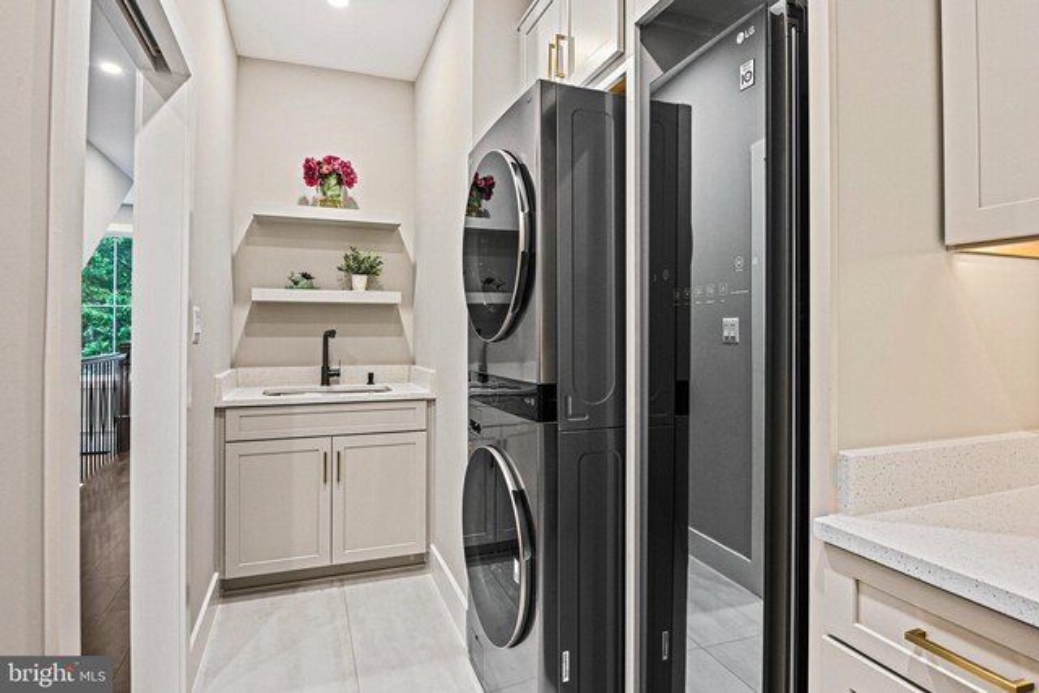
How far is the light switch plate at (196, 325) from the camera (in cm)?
202.3
